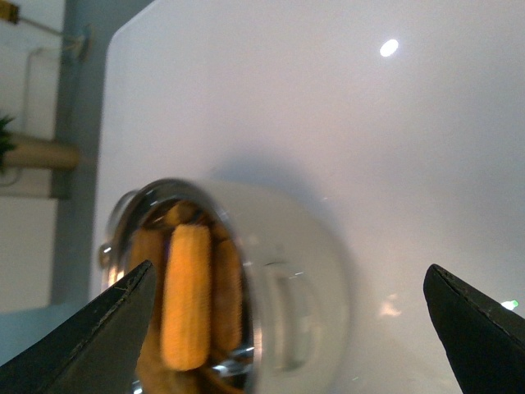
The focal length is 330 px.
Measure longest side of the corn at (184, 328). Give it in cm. 14.3 cm
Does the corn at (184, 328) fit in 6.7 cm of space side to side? Yes
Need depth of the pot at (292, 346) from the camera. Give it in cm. 22.2 cm
